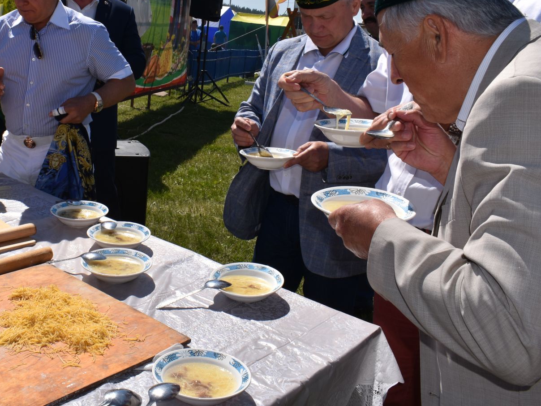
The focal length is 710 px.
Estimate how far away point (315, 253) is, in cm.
210.2
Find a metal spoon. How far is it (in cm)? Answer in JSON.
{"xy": [198, 290], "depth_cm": 163.3}
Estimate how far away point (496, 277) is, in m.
1.044
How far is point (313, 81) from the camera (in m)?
2.059
